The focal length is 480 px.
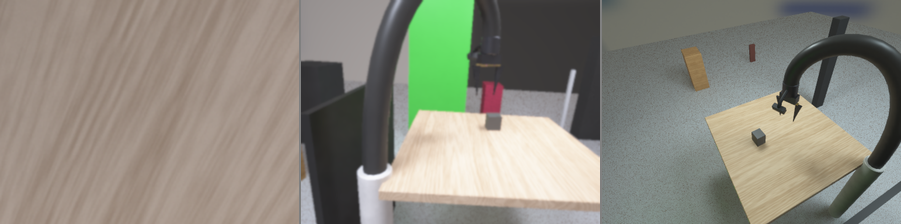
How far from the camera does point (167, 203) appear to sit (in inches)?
14.00

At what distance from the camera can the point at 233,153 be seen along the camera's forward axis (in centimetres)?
34.2

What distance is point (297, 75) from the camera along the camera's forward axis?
32.2 centimetres

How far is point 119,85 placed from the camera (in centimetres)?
31.9

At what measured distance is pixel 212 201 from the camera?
1.169ft

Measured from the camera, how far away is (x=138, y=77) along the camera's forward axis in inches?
12.52

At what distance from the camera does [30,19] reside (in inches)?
11.82

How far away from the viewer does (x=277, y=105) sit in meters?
0.329

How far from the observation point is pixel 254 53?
1.033 feet
